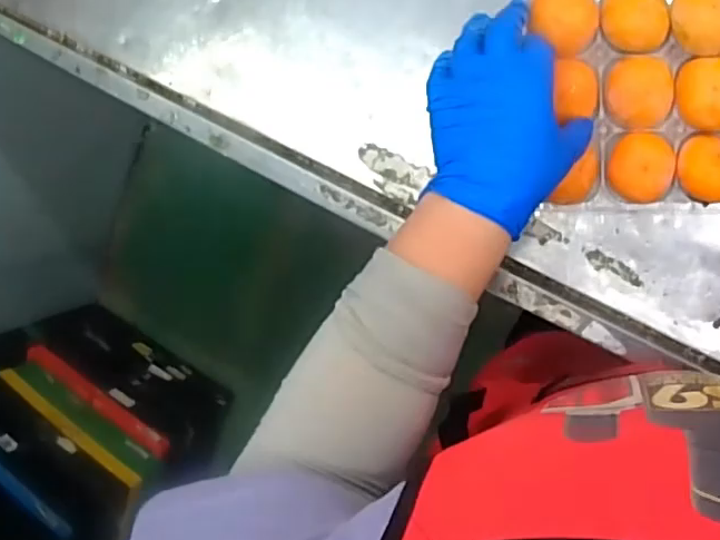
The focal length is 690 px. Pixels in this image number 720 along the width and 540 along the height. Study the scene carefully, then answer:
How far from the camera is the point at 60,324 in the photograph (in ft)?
4.735

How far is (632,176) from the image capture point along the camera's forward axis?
1.444 ft

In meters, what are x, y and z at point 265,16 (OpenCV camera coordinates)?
(-0.083, -0.207, 0.538)

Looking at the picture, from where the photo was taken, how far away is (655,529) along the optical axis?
0.199m

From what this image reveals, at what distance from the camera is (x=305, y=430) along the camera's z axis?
37.4 centimetres

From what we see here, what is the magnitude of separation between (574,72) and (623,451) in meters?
0.291

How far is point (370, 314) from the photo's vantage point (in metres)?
0.377

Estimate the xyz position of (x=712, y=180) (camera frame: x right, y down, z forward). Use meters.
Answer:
(0.244, -0.063, 0.430)

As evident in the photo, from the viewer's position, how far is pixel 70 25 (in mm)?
611

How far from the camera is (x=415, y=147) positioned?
0.516 metres

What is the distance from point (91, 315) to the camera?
1.529m

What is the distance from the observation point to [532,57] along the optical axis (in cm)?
40.3

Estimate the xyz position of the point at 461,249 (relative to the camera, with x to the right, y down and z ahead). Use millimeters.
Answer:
(55, -11, 371)
